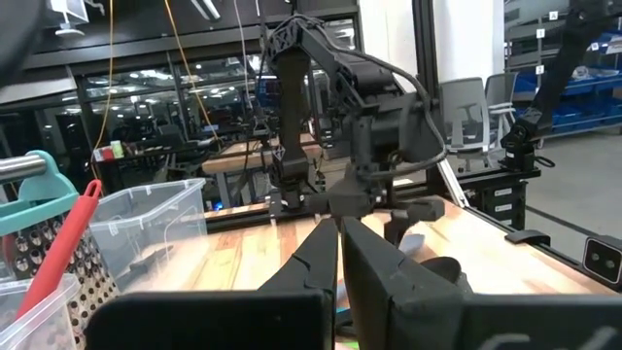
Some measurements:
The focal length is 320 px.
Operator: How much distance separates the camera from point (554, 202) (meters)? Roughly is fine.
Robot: 2.84 m
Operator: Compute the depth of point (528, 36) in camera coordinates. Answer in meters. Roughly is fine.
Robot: 4.43 m
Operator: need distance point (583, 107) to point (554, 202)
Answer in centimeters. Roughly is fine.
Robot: 290 cm
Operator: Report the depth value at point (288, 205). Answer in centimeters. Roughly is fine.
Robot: 82 cm
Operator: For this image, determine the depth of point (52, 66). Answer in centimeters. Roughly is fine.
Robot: 445 cm
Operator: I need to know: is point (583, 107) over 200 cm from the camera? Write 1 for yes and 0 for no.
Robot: 1
